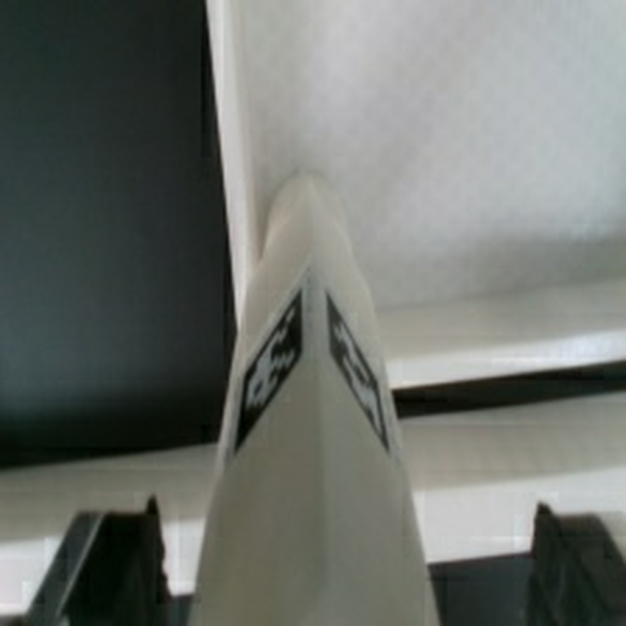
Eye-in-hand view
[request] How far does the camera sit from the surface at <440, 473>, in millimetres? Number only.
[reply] 180
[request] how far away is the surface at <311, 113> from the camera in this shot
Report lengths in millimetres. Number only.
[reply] 165
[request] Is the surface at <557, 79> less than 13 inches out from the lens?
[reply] yes
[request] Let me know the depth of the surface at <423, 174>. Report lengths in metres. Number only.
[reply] 0.172
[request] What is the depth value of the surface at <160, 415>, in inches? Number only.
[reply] 7.6
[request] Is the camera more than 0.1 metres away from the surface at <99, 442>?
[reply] yes
